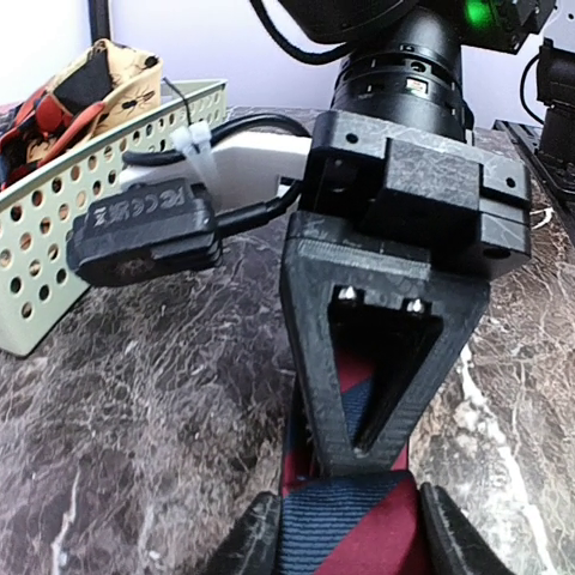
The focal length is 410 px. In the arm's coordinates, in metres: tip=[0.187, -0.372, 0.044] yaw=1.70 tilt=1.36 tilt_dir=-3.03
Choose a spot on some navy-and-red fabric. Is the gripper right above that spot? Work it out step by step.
Navy-and-red fabric: pixel (345, 526)
Where the gripper would land: (351, 506)
Offset right in the picture ≈ -0.002 m
Offset up in the picture ≈ -0.009 m
Picture right, in the arm's axes = (cos(yaw), sin(yaw)) = (cos(1.70), sin(1.70)) = (-0.129, 0.992)
Picture up, in the arm's axes = (-sin(yaw), cos(yaw)) = (-0.992, -0.129)
Move = offset right × picture right + offset up × picture up = -0.002 × (-0.129, 0.992) + (-0.009) × (-0.992, -0.129) = (0.009, -0.001) m
Target = tip + move = (0.187, -0.372) + (0.009, -0.001) = (0.196, -0.373) m
Length of the move = √(0.009² + (-0.001)²) = 0.009 m
Lined up (within 0.02 m)? 0.009 < 0.02, so yes
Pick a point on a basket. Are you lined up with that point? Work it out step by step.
Basket: pixel (23, 288)
Where the gripper would land: (351, 506)
Offset right in the picture ≈ -0.157 m
Offset up in the picture ≈ 0.085 m
Picture right, in the arm's axes = (cos(yaw), sin(yaw)) = (cos(1.70), sin(1.70)) = (-0.129, 0.992)
Picture up, in the arm's axes = (-sin(yaw), cos(yaw)) = (-0.992, -0.129)
Move = offset right × picture right + offset up × picture up = -0.157 × (-0.129, 0.992) + 0.085 × (-0.992, -0.129) = (-0.064, -0.167) m
Target = tip + move = (0.187, -0.372) + (-0.064, -0.167) = (0.123, -0.539) m
Length of the move = √((-0.064)² + (-0.167)²) = 0.179 m
Lined up (within 0.02 m)? 0.179 ≥ 0.02, so no
